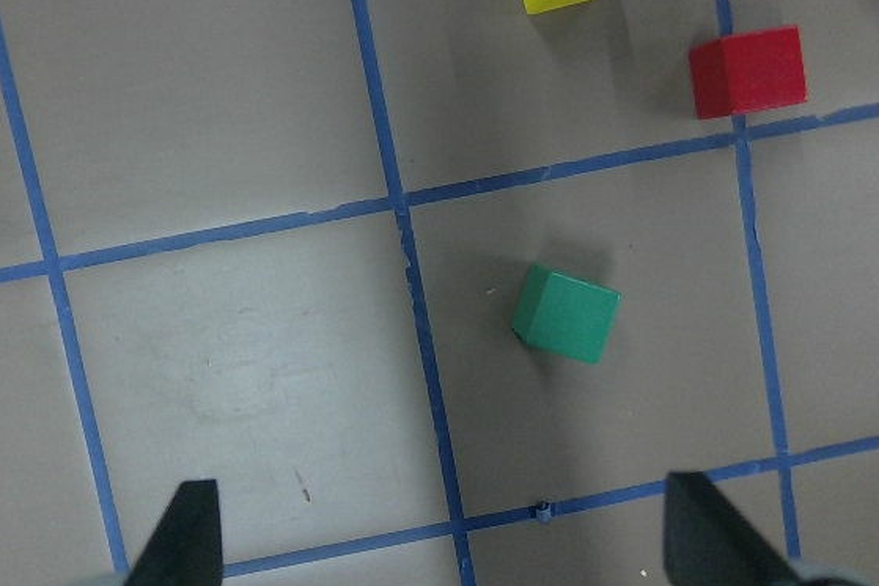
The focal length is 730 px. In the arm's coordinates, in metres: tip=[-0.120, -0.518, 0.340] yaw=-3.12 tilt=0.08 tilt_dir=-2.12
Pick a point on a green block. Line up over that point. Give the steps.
Green block: pixel (566, 313)
Going straight down, the gripper lands at: (381, 290)
Error right in the picture ~ 0.116 m
Error up in the picture ~ -0.011 m
Picture right, in the arm's axes = (cos(yaw), sin(yaw)) = (cos(-3.12), sin(-3.12)) = (-1.000, -0.022)
Picture up, in the arm's axes = (-sin(yaw), cos(yaw)) = (0.022, -1.000)
Move = error right * picture right + error up * picture up = 0.116 * (-1.000, -0.022) + (-0.011) * (0.022, -1.000) = (-0.116, 0.008) m
New position = tip + move = (-0.120, -0.518) + (-0.116, 0.008) = (-0.236, -0.510) m
Length of the move = sqrt((-0.116)**2 + 0.008**2) = 0.116 m
Lined up before moving (within 0.02 m)? 0.116 >= 0.02, so no
